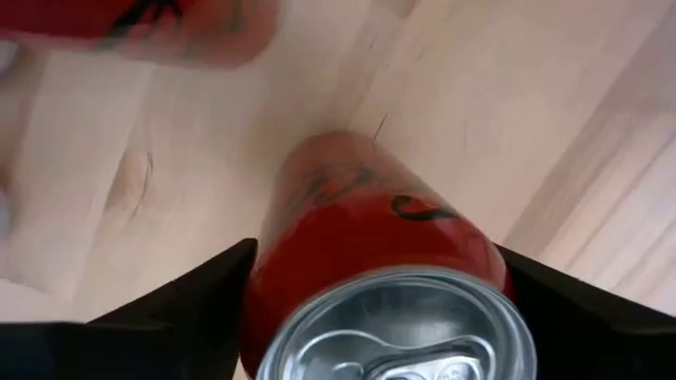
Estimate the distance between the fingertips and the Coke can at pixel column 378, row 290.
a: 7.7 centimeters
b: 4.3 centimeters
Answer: b
